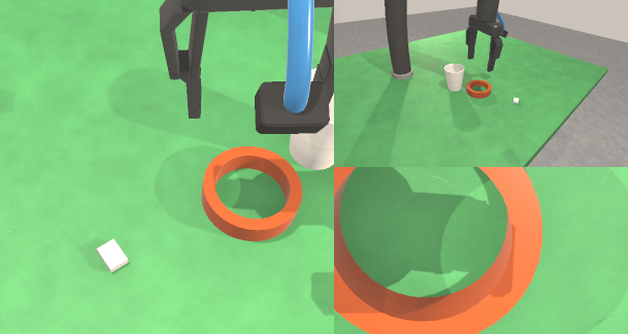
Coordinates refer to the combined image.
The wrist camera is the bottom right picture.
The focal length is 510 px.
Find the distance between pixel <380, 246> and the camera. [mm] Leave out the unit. 233
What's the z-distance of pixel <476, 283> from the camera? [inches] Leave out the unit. 9.4
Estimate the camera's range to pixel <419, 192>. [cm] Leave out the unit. 22.5
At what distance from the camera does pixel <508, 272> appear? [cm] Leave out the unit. 21.4
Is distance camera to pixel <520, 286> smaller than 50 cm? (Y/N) Y
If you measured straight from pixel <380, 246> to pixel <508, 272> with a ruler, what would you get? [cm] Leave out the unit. 6.2
